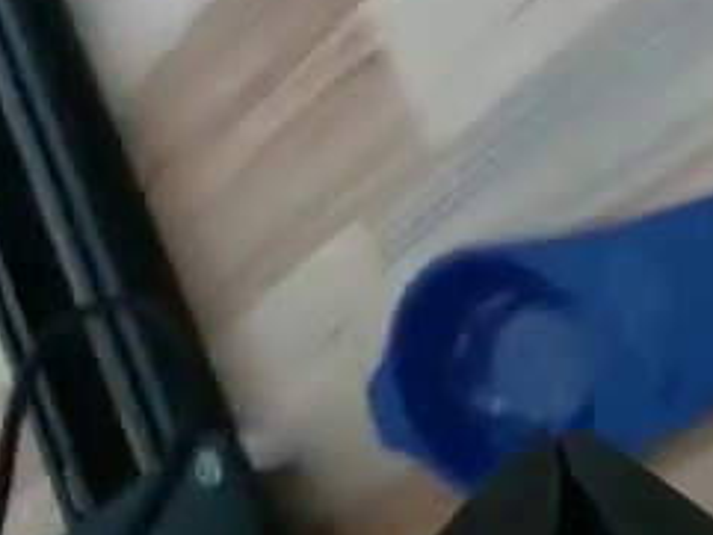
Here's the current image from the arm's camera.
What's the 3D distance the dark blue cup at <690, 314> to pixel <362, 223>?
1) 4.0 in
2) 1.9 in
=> 1
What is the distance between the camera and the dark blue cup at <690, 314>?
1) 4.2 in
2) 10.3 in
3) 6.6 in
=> 3
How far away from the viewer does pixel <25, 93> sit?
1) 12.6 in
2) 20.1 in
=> 1
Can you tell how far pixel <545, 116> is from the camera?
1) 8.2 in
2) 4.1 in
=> 1
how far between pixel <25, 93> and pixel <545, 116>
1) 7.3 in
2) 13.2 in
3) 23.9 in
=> 1
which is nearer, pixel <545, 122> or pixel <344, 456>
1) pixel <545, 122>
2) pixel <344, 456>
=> 1
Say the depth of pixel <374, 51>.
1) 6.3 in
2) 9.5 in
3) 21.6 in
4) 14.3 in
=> 2
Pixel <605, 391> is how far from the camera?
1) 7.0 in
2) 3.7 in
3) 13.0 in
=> 1
